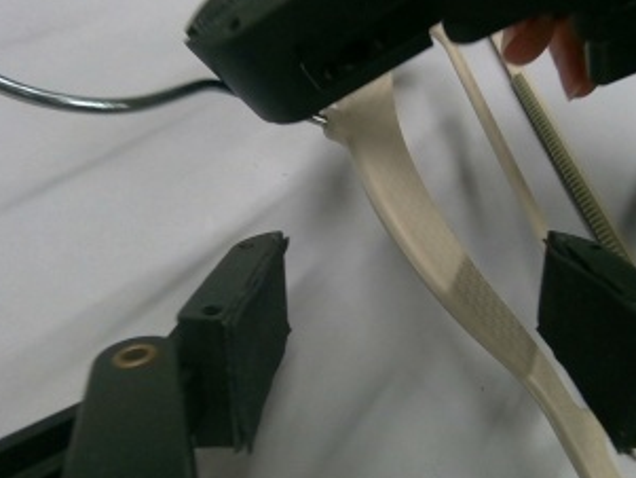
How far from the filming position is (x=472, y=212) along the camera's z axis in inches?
6.02

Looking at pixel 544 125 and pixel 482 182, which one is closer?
pixel 482 182

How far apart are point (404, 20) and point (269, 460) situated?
0.303 ft

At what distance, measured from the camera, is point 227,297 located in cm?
7.3

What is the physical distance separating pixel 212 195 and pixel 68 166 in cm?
3.8

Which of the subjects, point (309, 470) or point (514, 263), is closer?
point (309, 470)

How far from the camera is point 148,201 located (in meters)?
0.129

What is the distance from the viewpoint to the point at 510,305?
0.133m

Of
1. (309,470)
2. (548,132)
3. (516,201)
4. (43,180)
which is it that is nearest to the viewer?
(309,470)

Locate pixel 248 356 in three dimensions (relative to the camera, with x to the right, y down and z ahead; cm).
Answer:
(-1.1, 1.9, 7.4)

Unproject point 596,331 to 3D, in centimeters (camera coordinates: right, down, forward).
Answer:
(4.7, 1.6, 7.3)

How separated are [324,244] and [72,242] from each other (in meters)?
0.063

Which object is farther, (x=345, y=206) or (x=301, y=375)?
(x=345, y=206)

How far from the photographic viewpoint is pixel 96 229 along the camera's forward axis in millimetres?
122

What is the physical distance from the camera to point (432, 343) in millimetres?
123

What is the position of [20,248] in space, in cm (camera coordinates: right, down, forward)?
(-6.9, 0.2, 11.5)

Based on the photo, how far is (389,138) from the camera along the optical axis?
9.6cm

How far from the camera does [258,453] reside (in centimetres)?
10.1

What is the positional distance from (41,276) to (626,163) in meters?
0.219

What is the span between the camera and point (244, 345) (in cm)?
7.2

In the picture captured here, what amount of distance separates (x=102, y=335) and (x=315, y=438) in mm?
53

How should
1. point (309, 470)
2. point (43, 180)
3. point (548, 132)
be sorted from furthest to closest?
point (548, 132), point (43, 180), point (309, 470)

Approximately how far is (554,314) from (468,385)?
0.135 ft
